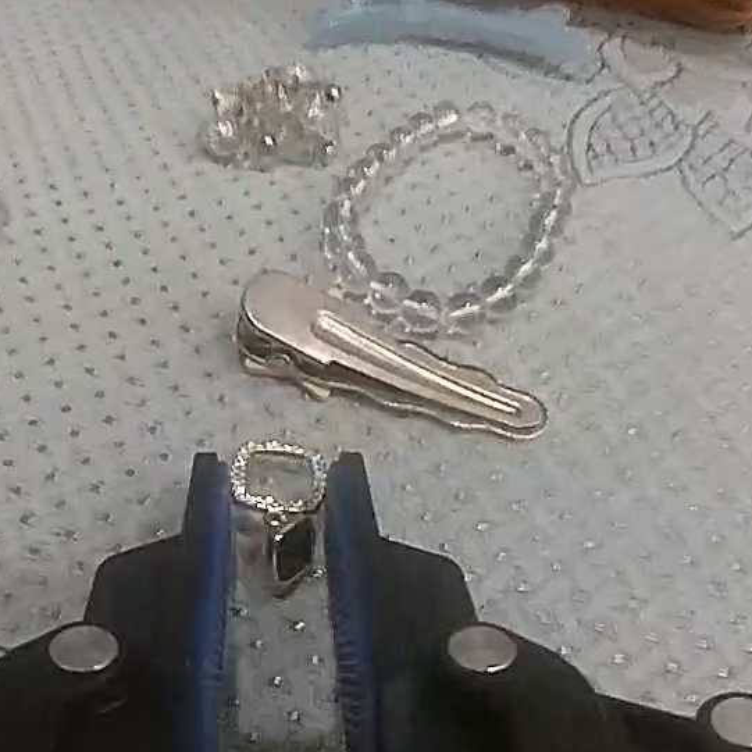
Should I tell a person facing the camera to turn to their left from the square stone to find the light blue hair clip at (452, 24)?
Yes

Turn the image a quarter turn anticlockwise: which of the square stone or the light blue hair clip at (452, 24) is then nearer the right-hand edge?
The square stone

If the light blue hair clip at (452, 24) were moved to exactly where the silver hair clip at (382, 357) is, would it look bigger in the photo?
Yes

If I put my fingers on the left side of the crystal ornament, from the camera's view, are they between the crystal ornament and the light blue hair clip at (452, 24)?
No

